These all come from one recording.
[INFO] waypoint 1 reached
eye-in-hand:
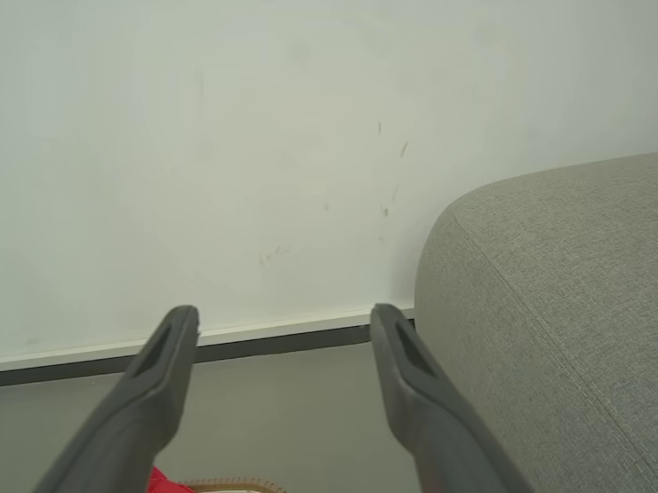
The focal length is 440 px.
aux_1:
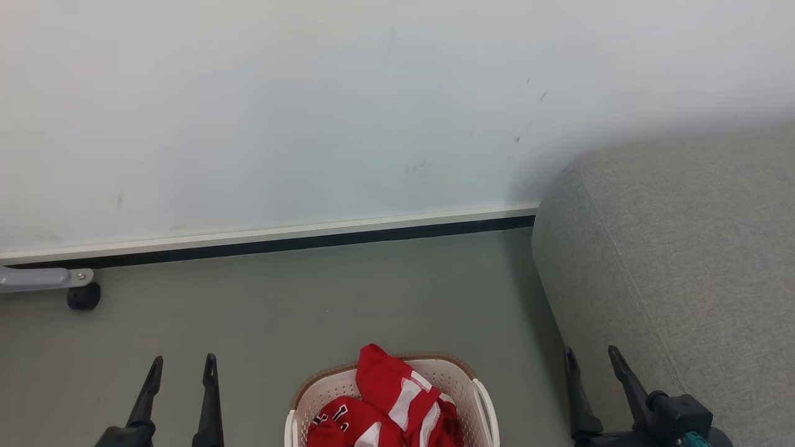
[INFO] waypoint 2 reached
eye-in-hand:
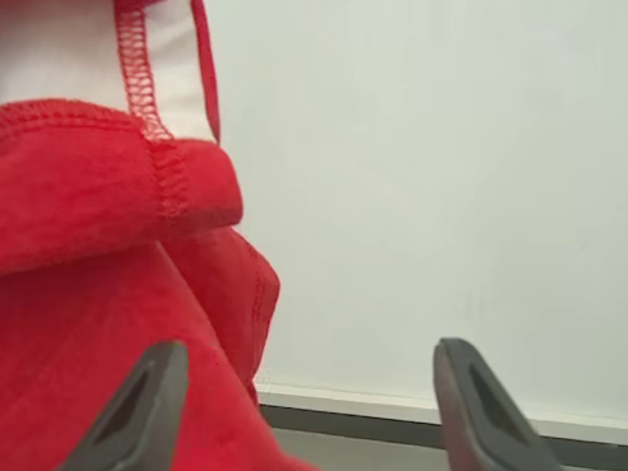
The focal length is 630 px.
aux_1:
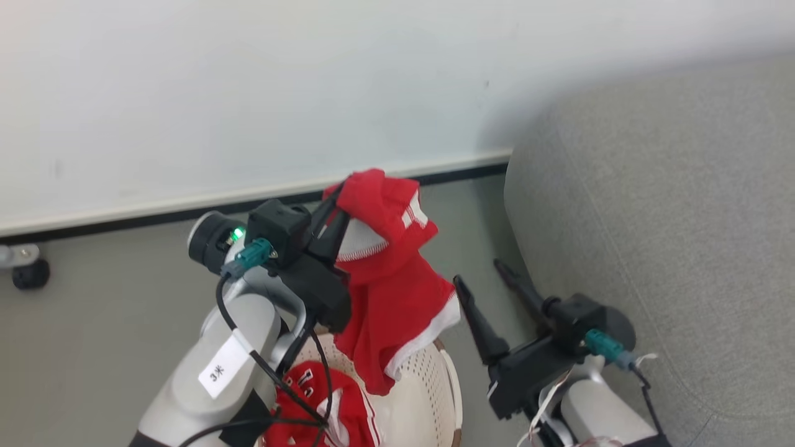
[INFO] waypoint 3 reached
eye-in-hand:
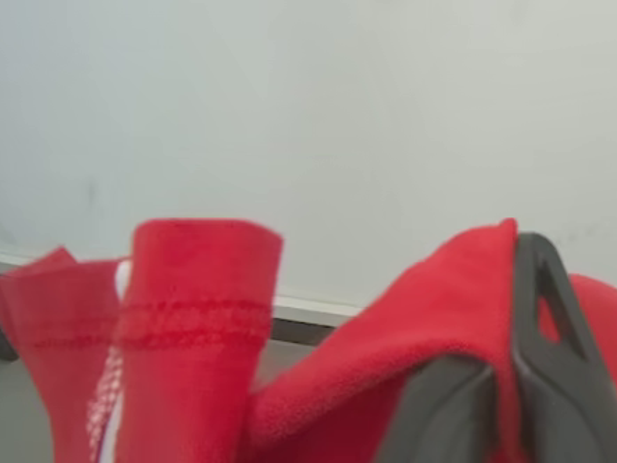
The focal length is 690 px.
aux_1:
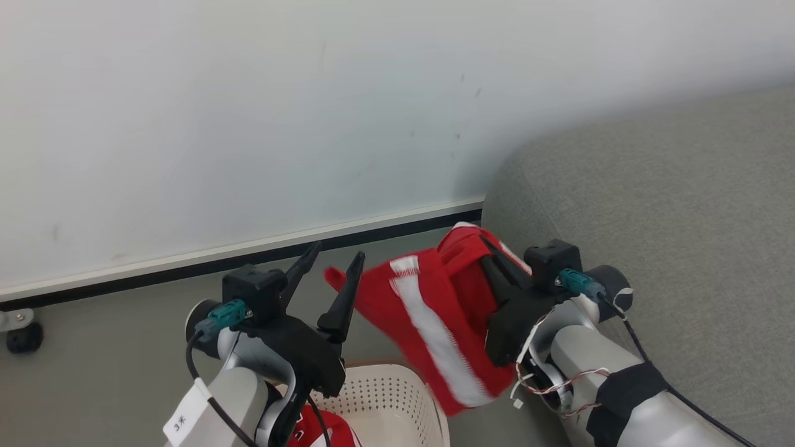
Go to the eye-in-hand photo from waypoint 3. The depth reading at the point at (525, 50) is 54.8 cm.
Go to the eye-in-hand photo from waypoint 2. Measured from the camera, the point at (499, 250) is 59.7 cm away.
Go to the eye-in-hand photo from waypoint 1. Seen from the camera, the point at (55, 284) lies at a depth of 71.5 cm.
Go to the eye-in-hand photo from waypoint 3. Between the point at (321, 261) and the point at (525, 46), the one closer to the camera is the point at (525, 46).
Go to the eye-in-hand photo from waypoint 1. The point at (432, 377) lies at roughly 8.4 cm from the camera.
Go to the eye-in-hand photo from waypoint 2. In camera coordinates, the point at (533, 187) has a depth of 56.4 cm.
